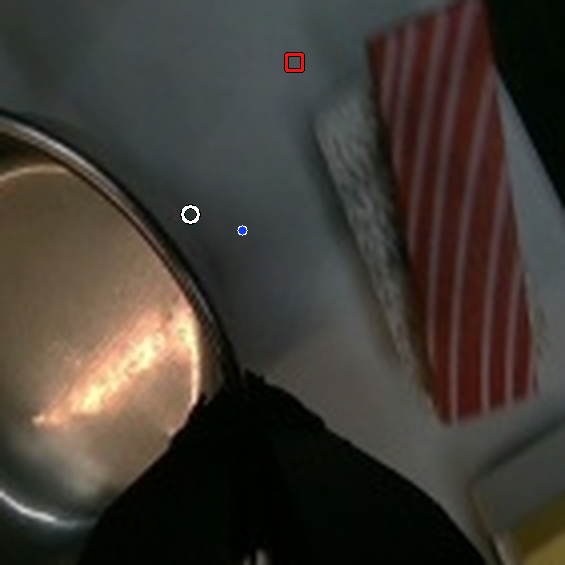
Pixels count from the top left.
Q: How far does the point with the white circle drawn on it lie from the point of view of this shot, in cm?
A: 20 centimetres
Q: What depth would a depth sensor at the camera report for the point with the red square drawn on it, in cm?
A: 19 centimetres
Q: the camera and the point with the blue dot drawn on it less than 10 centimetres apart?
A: no
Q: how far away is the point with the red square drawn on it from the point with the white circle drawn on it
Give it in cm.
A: 5 centimetres
